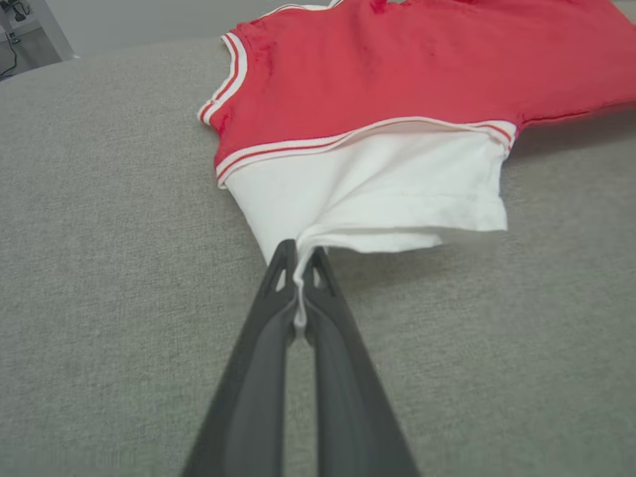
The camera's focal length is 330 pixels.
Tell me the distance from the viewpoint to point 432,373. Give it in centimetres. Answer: I'd say 16.0 cm.
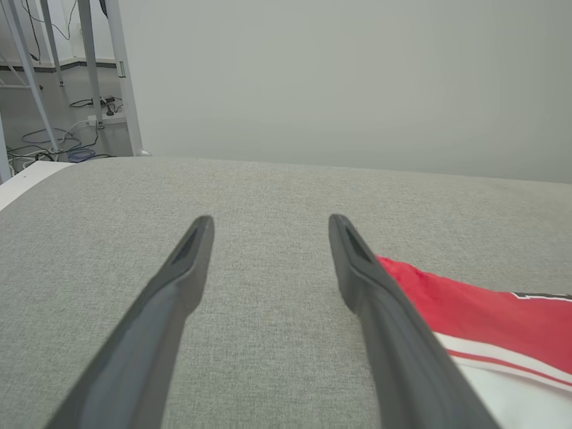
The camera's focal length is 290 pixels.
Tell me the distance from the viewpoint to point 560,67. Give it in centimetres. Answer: I'd say 60.0 cm.
